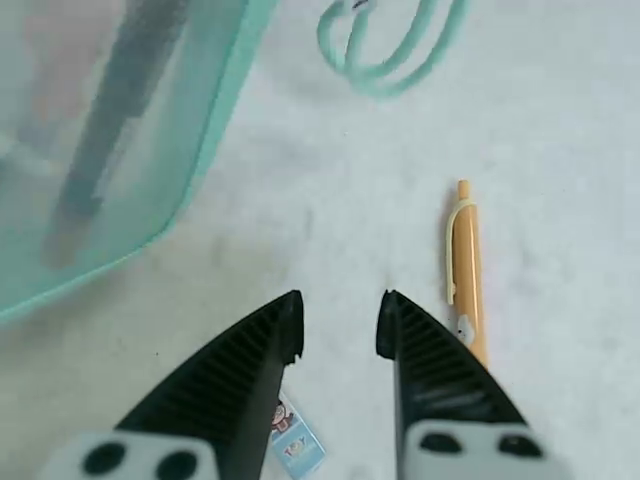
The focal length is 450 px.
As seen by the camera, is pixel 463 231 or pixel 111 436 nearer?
pixel 111 436

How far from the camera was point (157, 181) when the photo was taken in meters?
0.23

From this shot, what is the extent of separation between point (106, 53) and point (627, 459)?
0.33m

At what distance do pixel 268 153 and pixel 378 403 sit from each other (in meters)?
0.13

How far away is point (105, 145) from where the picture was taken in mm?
233

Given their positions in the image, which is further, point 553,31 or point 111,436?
point 553,31

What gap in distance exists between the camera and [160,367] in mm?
200

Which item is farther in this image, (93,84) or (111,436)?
(93,84)

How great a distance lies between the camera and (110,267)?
21.3 centimetres

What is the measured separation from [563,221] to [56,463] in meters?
0.24

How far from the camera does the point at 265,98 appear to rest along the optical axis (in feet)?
0.80

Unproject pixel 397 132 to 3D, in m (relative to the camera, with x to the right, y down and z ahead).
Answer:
(0.045, -0.054, 0.244)

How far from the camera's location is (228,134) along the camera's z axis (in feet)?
0.78

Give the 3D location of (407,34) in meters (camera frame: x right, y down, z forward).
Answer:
(0.053, -0.114, 0.262)

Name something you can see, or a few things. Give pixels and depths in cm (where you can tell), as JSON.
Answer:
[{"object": "pouch", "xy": [110, 129], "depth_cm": 23.5}, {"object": "orange pen", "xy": [466, 266]}]

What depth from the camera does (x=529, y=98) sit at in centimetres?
25.5

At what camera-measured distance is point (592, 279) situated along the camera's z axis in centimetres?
22.6

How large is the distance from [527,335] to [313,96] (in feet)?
0.53
